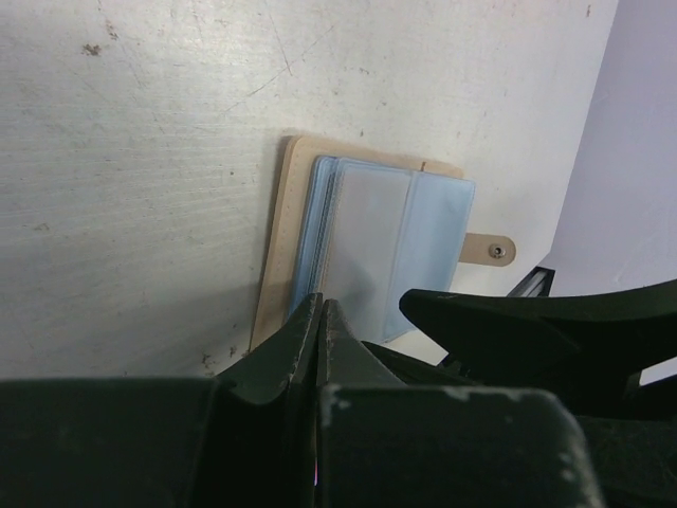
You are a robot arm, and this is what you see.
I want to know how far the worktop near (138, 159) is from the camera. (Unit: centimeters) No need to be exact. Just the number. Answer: 10
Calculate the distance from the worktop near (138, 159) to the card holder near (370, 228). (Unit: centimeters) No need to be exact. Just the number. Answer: 11
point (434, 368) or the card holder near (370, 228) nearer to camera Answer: point (434, 368)
